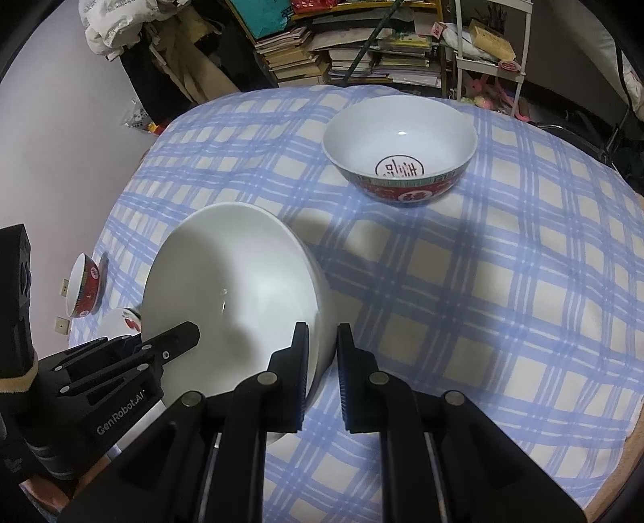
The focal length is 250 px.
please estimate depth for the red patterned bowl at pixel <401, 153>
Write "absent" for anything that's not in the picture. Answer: The camera is 7.7 inches from the red patterned bowl at pixel <401, 153>.
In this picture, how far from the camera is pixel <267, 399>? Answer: 2.7 inches, roughly.
